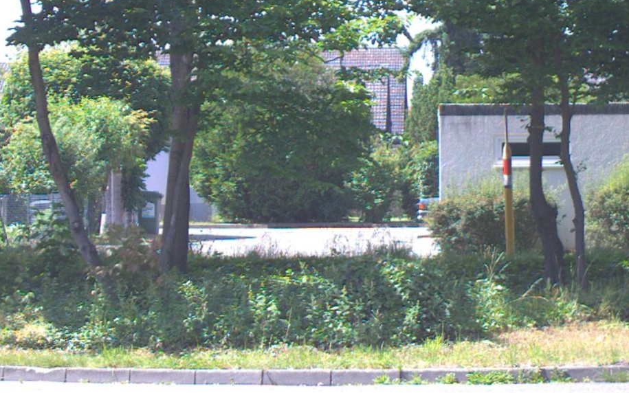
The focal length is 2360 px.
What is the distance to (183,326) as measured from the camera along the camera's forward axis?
61.7ft

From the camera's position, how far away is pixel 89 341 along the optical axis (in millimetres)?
19056

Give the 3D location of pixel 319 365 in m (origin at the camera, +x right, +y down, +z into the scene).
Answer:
(0.04, 1.26, 17.65)

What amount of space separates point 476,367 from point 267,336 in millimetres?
1880

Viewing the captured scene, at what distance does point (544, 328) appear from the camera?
1944 cm

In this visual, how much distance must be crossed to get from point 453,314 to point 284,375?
1.98 m

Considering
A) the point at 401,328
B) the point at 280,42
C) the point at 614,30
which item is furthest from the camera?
the point at 614,30

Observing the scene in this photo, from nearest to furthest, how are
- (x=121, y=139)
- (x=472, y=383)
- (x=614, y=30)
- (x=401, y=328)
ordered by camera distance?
(x=472, y=383) → (x=401, y=328) → (x=614, y=30) → (x=121, y=139)

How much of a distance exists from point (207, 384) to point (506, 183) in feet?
66.6

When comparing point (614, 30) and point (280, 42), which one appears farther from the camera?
point (614, 30)

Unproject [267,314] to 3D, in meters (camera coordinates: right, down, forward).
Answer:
(-0.38, 0.94, 18.86)

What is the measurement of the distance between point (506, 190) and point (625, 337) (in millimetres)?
17745

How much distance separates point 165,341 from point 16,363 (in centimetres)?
130

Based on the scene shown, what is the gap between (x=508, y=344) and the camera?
1866 centimetres

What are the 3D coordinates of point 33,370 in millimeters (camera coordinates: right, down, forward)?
(-2138, 1319, 17889)

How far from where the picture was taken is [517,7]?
2250cm

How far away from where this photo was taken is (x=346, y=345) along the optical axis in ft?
61.0

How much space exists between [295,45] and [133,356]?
355cm

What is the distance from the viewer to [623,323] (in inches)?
779

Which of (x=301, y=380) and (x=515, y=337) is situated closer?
(x=301, y=380)

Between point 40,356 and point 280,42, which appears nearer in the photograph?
point 40,356

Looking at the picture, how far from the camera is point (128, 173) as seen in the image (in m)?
52.1

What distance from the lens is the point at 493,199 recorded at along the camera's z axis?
36.7 metres
